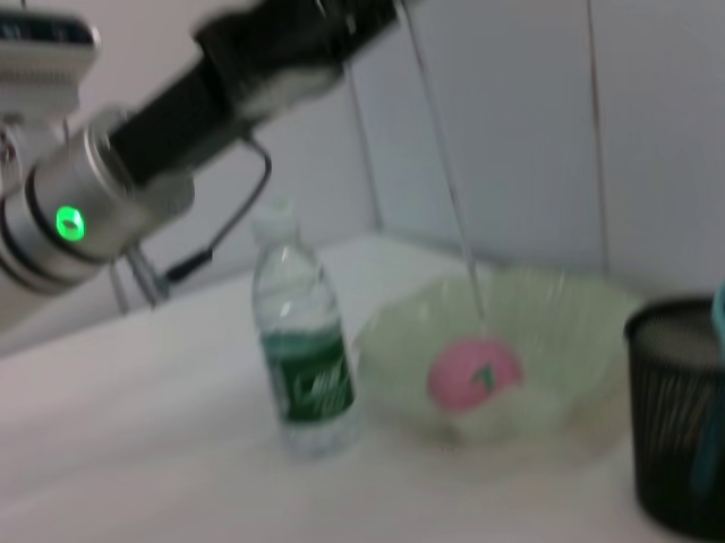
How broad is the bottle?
~59 millimetres
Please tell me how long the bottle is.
~179 millimetres
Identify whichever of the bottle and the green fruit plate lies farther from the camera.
the green fruit plate
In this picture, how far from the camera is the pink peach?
~466 millimetres
